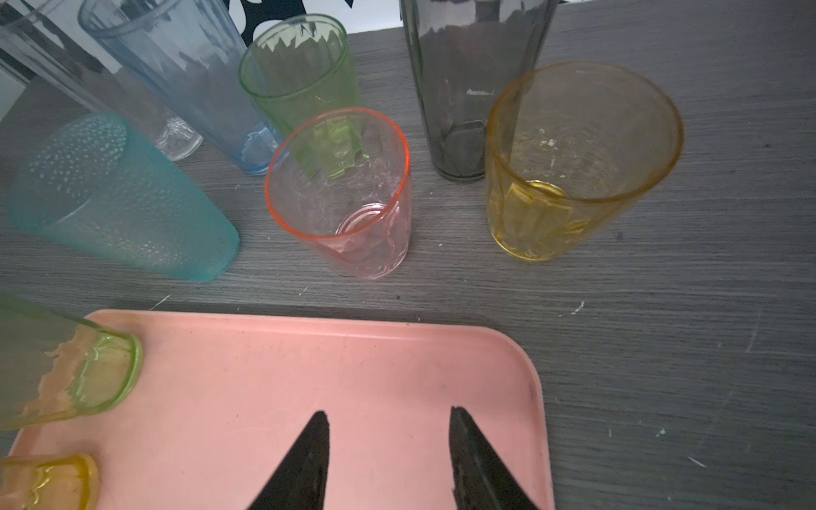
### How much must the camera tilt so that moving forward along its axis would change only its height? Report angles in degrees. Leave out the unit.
25

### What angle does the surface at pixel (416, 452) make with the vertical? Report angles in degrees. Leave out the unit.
89

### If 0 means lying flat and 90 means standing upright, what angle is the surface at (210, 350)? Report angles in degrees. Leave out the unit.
0

